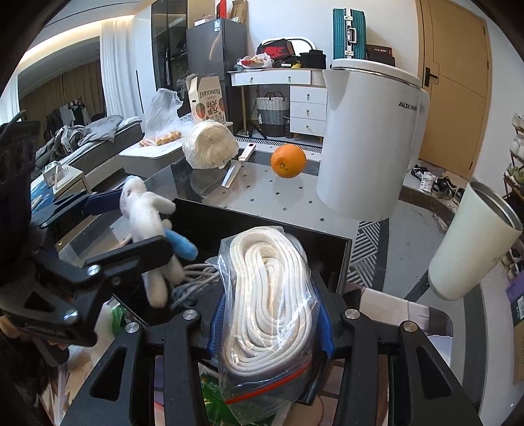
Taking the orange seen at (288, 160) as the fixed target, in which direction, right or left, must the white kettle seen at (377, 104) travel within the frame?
Left.
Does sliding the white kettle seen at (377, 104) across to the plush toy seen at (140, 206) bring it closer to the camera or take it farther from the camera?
Closer.
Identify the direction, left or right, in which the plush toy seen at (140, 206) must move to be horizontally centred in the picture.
Right.
